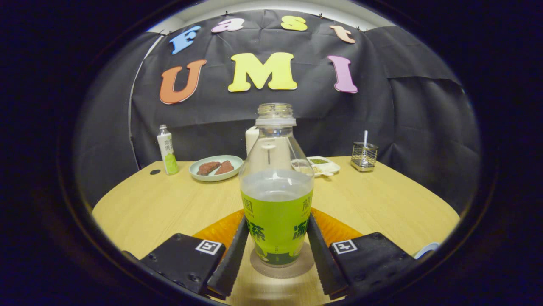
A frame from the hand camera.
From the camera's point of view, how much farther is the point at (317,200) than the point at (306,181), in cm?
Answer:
The point at (317,200) is farther by 19.3 cm.
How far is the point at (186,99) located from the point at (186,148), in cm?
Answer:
Roughly 29.4 cm in a straight line.
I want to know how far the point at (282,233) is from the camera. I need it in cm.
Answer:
That's 10.1 cm.
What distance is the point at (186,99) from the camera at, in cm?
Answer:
Maybe 52.8 cm.
